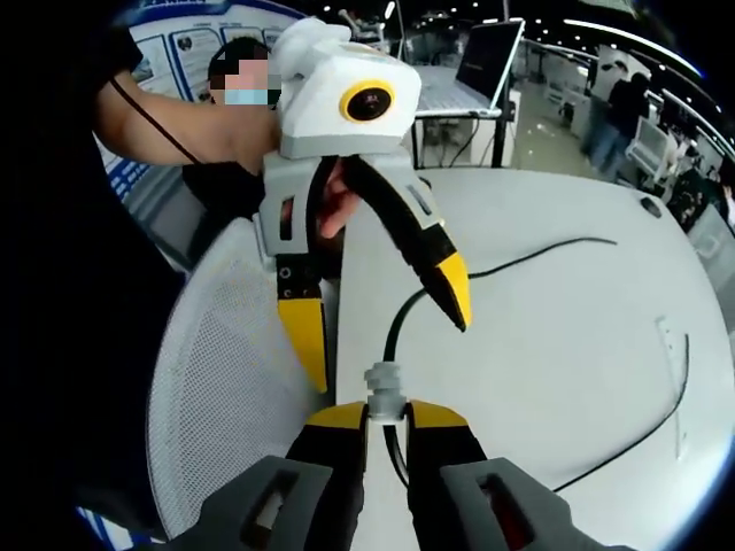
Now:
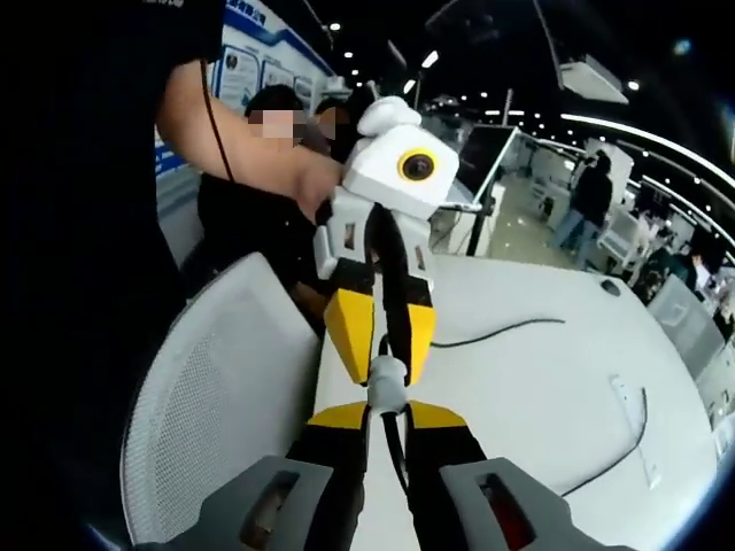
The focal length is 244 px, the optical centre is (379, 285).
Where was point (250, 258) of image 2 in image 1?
[234, 227]
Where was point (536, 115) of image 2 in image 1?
[538, 21]
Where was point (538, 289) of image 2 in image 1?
[576, 203]
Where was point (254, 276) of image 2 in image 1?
[241, 243]
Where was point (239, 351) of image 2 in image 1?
[246, 332]
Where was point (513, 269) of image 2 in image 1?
[546, 179]
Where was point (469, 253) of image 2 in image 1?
[494, 162]
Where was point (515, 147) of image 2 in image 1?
[521, 53]
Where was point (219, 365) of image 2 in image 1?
[227, 355]
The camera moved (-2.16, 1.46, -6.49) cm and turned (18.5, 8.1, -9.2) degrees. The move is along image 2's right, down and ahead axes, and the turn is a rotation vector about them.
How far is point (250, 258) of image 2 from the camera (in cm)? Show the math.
In image 1: (234, 227)
Lens distortion: too large to triangulate
Estimated depth ≈ 29.5 cm
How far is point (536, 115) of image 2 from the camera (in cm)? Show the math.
In image 1: (538, 21)
Lens distortion: too large to triangulate
Estimated depth ≈ 315.8 cm
